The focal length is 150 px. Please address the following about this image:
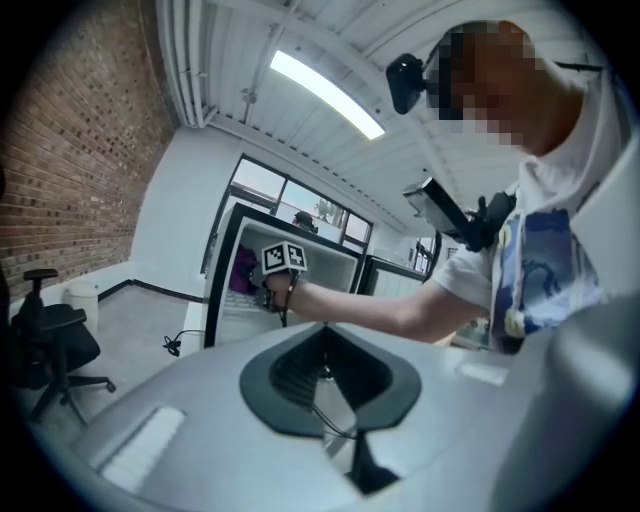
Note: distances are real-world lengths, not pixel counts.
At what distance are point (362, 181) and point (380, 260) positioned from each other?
278.0 centimetres

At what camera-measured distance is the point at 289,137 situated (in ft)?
6.627

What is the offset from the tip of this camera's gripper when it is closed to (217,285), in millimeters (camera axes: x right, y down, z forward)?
(-193, 8, 121)

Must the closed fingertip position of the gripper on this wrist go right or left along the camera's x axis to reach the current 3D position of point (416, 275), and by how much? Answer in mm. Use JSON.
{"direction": "right", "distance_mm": 333}

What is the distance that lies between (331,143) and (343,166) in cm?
56.4

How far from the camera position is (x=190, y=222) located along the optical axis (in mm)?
1825

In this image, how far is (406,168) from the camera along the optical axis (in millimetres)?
1984

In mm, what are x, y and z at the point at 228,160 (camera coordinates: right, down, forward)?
(-1508, -1442, 1972)

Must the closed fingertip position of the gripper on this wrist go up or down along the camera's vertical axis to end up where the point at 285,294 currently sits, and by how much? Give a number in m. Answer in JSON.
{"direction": "down", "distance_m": 0.045}

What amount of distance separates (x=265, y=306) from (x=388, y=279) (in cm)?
36.5

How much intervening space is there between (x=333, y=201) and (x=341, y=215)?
40.0 centimetres

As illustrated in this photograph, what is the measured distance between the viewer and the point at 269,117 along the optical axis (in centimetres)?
164.2

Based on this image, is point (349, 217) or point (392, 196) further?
point (349, 217)

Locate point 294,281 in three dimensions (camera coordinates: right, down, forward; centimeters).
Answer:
(-6.4, 6.9, 33.2)

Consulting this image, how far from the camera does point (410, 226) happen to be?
408.4 centimetres

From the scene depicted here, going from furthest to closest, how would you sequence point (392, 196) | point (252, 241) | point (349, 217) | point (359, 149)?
point (349, 217), point (392, 196), point (359, 149), point (252, 241)

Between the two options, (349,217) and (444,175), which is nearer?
(444,175)

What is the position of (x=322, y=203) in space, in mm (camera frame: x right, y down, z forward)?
(-15, -1029, 3196)

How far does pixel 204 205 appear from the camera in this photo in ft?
6.259

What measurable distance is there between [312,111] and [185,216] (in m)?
2.271

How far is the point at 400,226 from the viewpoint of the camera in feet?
13.658

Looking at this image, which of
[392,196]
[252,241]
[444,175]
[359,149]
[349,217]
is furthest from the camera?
[349,217]

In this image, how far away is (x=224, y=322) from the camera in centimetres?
42.6

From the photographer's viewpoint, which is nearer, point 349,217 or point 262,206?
point 262,206

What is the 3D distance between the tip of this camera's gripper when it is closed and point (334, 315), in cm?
18.3

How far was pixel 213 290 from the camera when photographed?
0.228m

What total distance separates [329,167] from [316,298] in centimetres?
285.8
